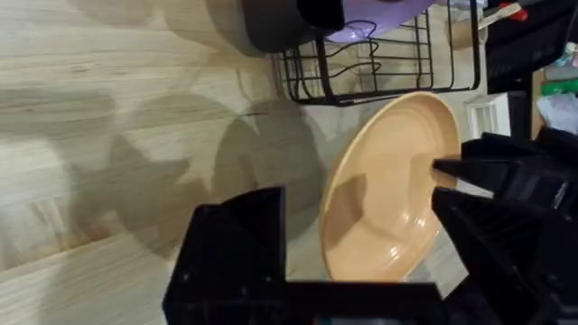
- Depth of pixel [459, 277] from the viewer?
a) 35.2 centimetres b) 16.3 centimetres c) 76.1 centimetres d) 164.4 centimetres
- c)
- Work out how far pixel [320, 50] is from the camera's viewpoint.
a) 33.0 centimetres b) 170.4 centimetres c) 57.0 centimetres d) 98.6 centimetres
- a)
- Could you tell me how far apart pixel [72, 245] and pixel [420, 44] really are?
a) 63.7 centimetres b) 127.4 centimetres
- a)
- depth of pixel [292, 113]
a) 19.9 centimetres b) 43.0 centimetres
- b)
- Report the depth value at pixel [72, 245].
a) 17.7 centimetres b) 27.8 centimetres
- b)
